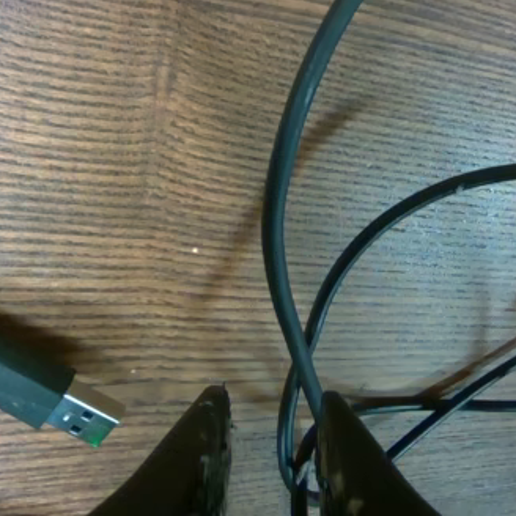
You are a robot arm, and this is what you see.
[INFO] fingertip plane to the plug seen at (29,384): 0.7 centimetres
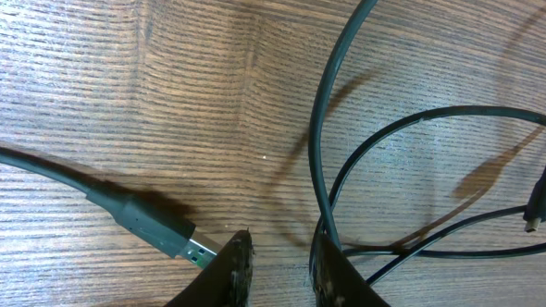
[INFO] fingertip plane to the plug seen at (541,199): 6.3 centimetres
